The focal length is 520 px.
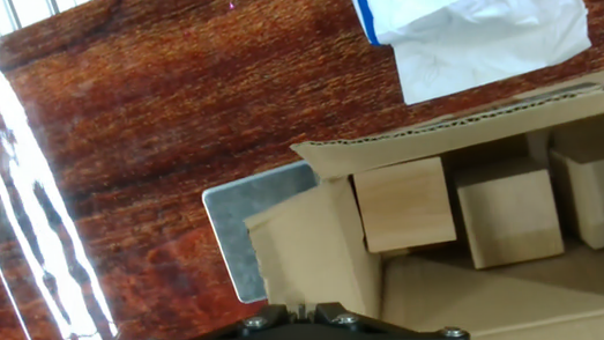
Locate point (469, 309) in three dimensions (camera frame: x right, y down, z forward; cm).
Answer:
(10.5, 8.8, 32.7)

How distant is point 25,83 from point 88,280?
7.28 inches

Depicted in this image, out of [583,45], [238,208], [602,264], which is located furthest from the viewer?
[238,208]

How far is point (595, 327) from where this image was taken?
0.277 m

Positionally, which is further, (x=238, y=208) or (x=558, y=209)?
(x=238, y=208)

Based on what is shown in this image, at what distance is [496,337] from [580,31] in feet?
0.719

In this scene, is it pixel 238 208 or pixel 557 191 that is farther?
pixel 238 208

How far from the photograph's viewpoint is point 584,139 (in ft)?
1.213

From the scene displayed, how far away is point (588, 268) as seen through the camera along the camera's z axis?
0.332 m

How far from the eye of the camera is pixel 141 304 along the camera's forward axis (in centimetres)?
47.9

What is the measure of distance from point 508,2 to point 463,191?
4.97 inches

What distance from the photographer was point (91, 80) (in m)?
0.455

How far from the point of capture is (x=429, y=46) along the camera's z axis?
366 millimetres

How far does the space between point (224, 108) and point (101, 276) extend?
0.197m

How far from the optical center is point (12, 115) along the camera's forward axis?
47.3cm

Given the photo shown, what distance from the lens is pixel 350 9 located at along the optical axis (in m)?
0.407

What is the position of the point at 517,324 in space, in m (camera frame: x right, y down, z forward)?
(0.124, 0.089, 0.300)

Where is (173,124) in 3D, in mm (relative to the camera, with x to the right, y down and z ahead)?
(-109, -39, 448)

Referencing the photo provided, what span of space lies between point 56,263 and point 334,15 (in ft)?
1.105

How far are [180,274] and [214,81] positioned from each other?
17.4 cm

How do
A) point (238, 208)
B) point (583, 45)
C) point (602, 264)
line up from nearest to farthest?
point (602, 264) → point (583, 45) → point (238, 208)

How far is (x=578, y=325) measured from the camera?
284mm
